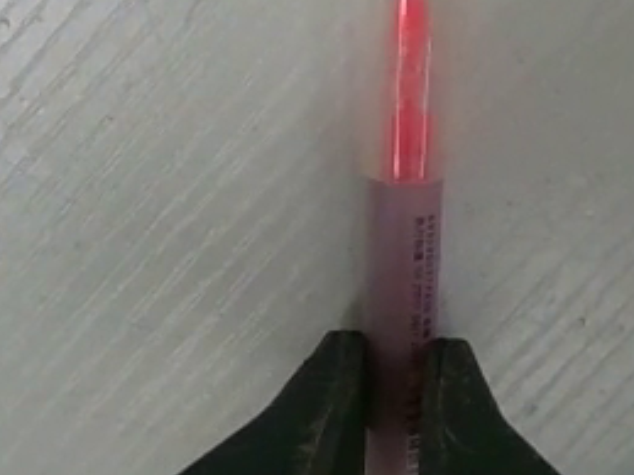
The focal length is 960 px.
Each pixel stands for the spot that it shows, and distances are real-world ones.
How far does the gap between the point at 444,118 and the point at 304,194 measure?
23mm

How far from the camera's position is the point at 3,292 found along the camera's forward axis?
14.6 centimetres

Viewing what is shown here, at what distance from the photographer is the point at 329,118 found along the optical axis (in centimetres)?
13.8

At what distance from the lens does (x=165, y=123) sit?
139mm

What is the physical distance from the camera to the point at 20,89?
0.450ft

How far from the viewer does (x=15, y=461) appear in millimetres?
155

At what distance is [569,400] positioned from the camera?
152 millimetres

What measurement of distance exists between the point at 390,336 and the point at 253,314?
0.021 metres

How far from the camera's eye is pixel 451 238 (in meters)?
0.144

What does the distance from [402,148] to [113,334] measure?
5.2 cm

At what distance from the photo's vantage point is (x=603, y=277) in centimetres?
14.6

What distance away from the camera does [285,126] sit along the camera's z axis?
139 millimetres

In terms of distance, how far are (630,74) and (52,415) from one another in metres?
0.102

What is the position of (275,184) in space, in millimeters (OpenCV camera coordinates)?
(-6, -8, 141)

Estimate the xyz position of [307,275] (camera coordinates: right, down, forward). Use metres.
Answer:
(-0.001, 0.006, 0.146)

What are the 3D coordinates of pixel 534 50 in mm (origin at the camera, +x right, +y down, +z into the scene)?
(31, -27, 135)
